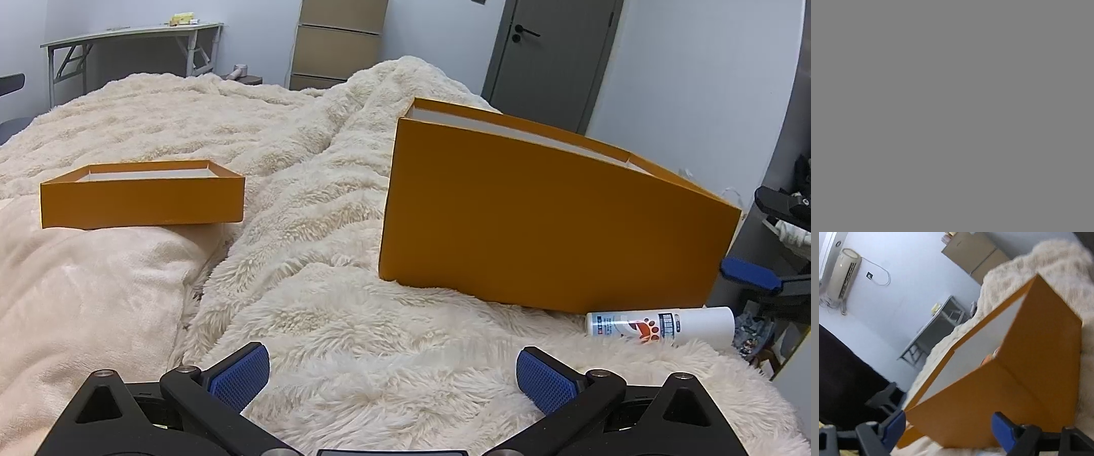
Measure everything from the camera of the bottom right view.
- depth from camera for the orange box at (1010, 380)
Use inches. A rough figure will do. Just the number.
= 6
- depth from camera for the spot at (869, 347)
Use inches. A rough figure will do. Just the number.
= 108
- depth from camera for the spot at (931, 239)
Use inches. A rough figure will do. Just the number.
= 78
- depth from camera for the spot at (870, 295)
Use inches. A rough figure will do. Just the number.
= 102
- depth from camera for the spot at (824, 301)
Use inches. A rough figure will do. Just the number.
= 101
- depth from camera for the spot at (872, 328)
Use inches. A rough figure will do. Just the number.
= 115
